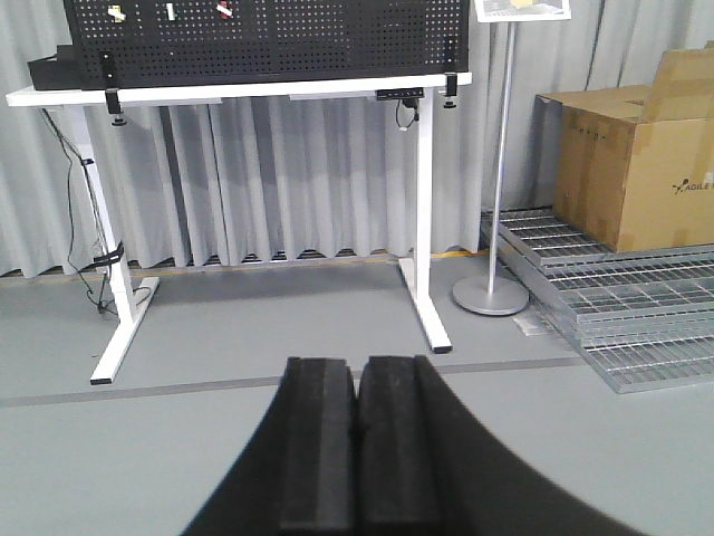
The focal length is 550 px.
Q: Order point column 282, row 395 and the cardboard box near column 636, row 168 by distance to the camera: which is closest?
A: point column 282, row 395
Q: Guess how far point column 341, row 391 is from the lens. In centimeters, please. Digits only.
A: 11
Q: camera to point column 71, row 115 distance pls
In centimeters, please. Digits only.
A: 161
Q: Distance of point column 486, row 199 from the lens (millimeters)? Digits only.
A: 2458
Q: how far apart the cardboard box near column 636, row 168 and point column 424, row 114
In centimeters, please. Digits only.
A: 71
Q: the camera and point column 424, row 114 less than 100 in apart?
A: Yes.
